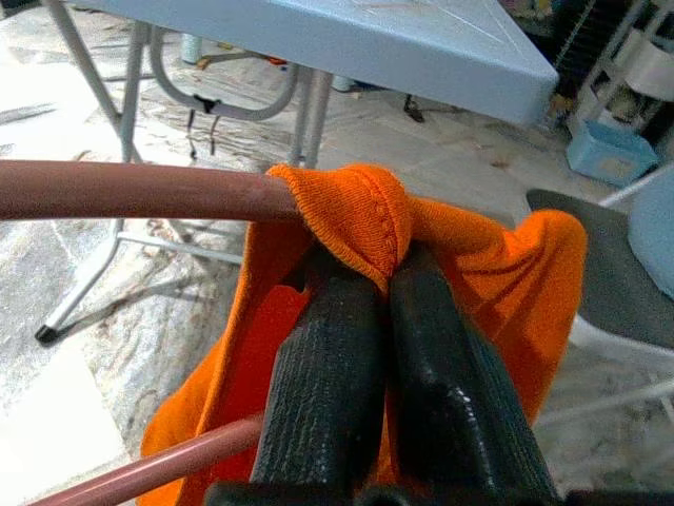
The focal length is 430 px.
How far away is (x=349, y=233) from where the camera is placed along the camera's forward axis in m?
0.08

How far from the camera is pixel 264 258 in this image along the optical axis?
81 millimetres

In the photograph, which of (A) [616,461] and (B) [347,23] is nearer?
(B) [347,23]

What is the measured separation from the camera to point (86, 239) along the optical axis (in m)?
1.01

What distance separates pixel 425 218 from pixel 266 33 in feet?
0.97

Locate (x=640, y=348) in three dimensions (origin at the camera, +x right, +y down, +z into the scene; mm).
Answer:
(429, 140, 599)

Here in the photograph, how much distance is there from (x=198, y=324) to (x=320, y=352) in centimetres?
93.5

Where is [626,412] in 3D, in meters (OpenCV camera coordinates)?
(0.698, 0.394, 1.025)

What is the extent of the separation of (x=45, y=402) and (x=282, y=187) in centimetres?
90.6

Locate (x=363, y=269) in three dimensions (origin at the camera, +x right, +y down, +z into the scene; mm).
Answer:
(5, 4, 74)

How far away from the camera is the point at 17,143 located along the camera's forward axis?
1.18m

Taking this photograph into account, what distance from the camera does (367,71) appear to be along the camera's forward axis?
345mm

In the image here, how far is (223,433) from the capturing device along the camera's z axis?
104 millimetres

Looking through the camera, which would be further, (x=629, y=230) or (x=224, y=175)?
(x=629, y=230)

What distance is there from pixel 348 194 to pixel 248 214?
1.8 centimetres

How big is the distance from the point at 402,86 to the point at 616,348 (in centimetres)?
50.9

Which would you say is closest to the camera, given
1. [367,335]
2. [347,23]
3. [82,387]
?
[367,335]

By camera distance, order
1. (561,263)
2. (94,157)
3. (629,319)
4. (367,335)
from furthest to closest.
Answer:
(94,157)
(629,319)
(561,263)
(367,335)

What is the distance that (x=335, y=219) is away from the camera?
0.07 metres

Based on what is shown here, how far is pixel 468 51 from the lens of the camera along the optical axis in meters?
0.34

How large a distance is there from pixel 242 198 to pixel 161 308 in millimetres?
954

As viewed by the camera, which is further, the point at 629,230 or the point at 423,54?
the point at 629,230

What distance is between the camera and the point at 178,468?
0.10m
